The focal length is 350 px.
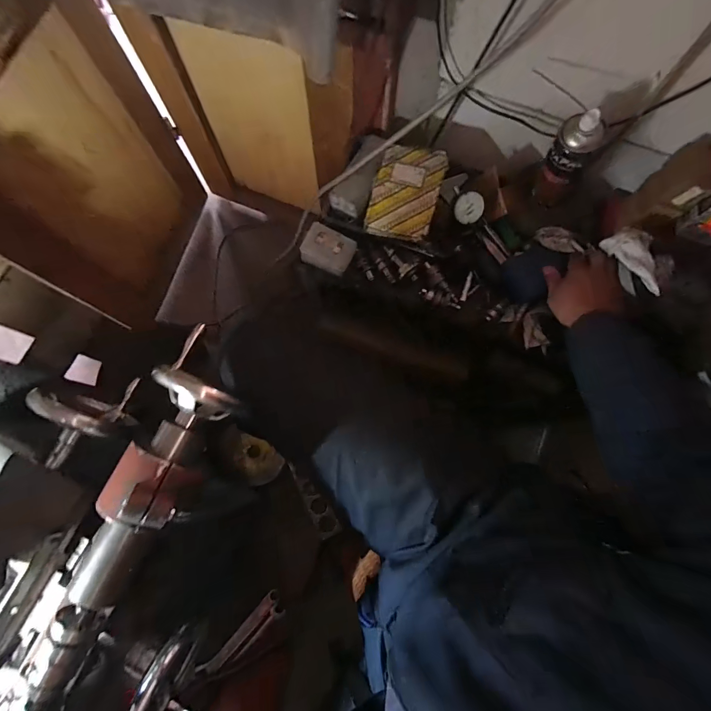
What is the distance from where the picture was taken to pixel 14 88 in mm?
661

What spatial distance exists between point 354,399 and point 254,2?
71.0cm

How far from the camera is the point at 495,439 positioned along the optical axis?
80.1 cm

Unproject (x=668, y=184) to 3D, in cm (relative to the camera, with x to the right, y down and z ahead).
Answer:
(50.7, -27.7, 56.7)

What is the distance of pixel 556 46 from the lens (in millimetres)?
566

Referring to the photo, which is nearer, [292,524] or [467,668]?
[467,668]

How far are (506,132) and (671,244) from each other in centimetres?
35.1

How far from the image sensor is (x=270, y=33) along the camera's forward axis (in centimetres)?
48.7

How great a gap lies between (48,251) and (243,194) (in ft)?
2.13

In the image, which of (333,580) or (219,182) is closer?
(333,580)

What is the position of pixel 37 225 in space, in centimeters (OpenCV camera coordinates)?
(-67.3, -27.4, 74.0)

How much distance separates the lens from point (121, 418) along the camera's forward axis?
1.722 feet

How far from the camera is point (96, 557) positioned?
12.60 inches

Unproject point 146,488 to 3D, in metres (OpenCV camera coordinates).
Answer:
(-0.184, 0.117, 0.307)

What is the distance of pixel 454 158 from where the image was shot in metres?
0.74

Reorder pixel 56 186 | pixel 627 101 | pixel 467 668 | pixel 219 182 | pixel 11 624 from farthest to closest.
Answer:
1. pixel 219 182
2. pixel 56 186
3. pixel 627 101
4. pixel 11 624
5. pixel 467 668

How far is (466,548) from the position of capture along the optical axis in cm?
35.9

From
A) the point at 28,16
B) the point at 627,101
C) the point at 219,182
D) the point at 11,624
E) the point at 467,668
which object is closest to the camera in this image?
the point at 467,668

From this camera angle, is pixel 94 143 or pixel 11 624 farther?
pixel 94 143

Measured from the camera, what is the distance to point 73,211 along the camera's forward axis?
82.4 centimetres

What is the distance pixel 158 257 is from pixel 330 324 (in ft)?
2.29

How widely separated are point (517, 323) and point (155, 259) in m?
1.08

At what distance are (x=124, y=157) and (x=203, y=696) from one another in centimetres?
128.0
